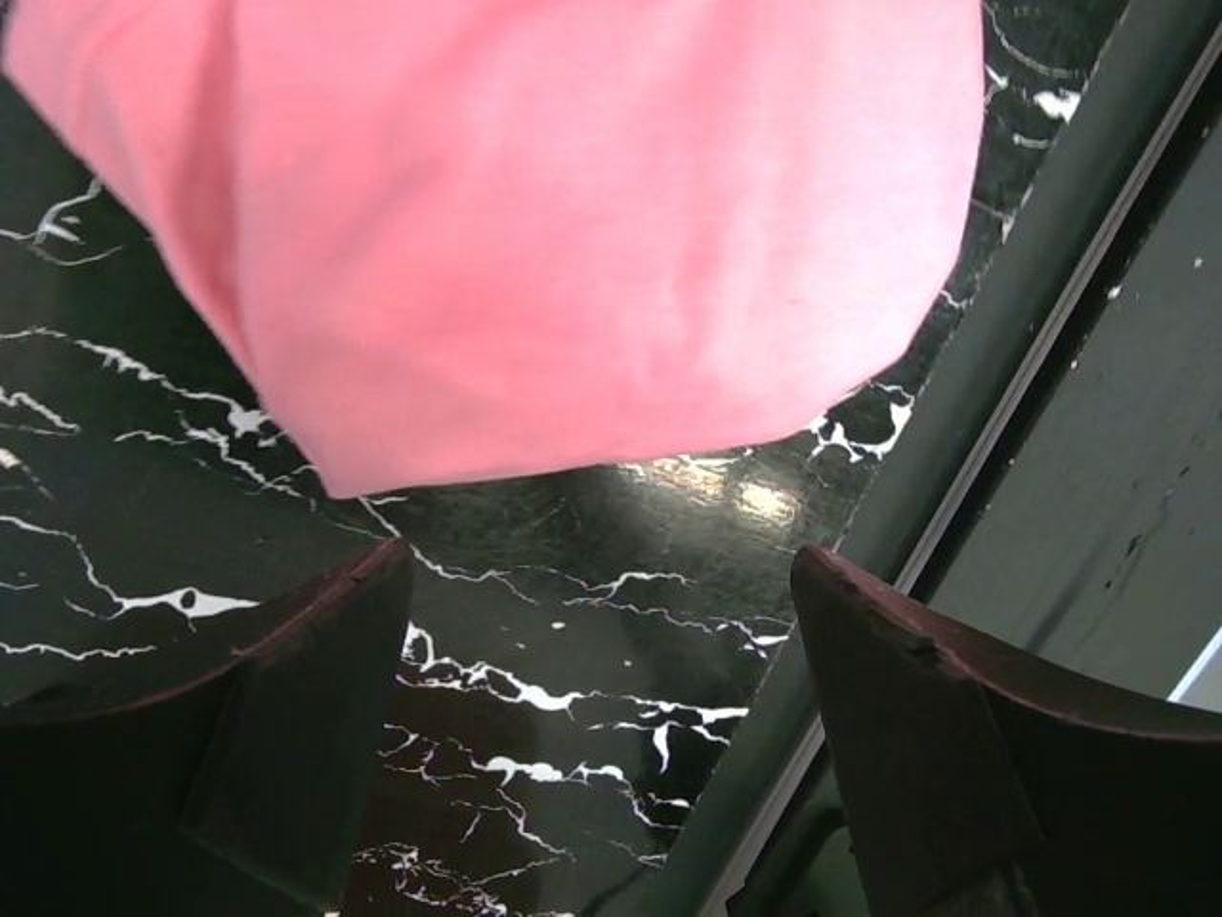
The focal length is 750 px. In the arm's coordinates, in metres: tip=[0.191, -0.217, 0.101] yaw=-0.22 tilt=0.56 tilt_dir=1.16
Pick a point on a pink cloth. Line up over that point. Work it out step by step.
Pink cloth: pixel (573, 230)
Spot straight below the gripper: (580, 465)
Gap right in the image ~ -0.003 m
Gap up in the image ~ 0.062 m
Image right, in the arm's axes = (cos(yaw), sin(yaw)) = (cos(-0.22), sin(-0.22)) = (0.976, -0.218)
Image up, in the arm's axes = (-sin(yaw), cos(yaw)) = (0.218, 0.976)
Move = gap right * image right + gap up * image up = -0.003 * (0.976, -0.218) + 0.062 * (0.218, 0.976) = (0.011, 0.061) m
New position = tip + move = (0.191, -0.217) + (0.011, 0.061) = (0.202, -0.156) m
Distance to move = sqrt(0.011**2 + 0.061**2) = 0.062 m
Already lined up (within 0.02 m)? 0.062 >= 0.02, so no
